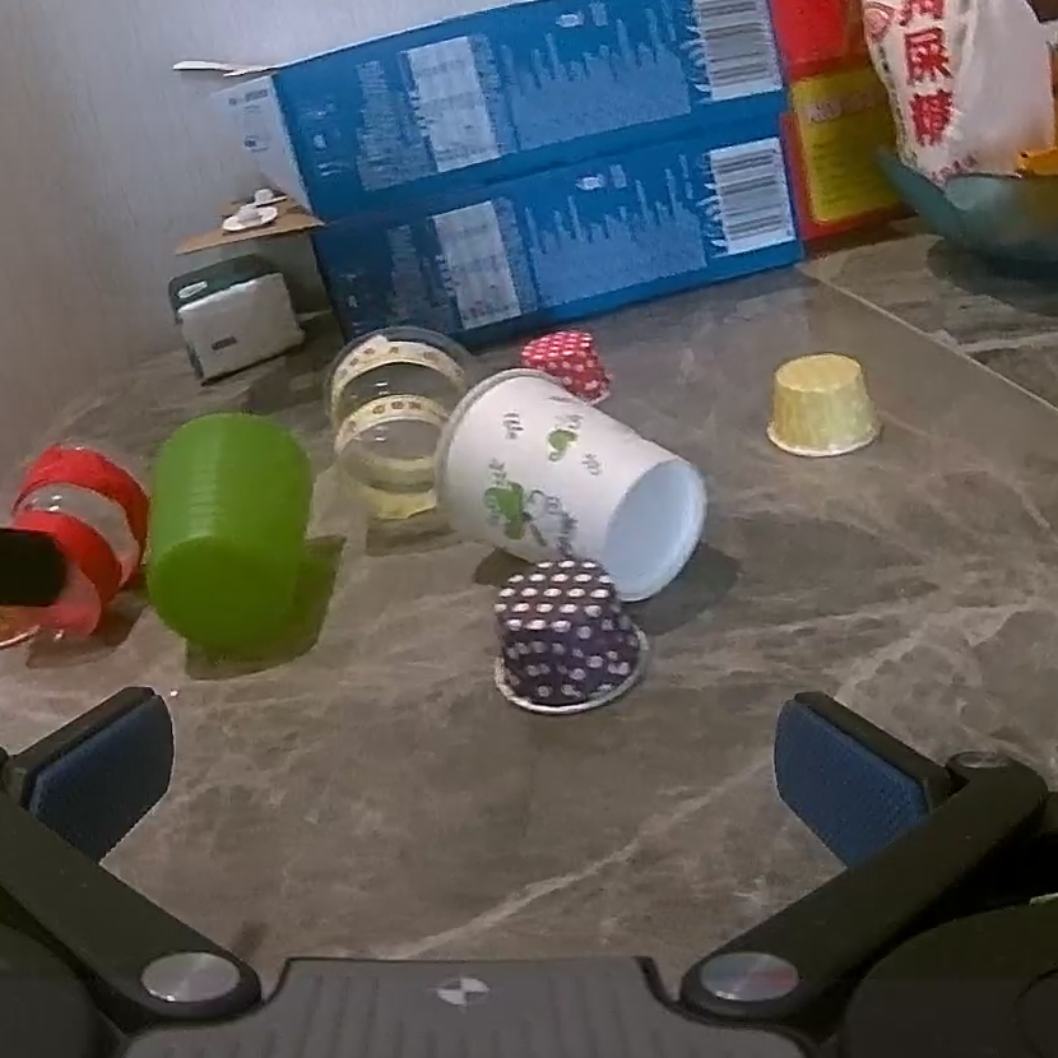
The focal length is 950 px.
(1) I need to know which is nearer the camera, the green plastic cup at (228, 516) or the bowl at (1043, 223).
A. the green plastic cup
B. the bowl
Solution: A
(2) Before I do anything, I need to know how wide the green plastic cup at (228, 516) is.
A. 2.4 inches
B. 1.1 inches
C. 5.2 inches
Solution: A
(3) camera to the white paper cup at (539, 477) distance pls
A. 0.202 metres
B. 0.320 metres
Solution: B
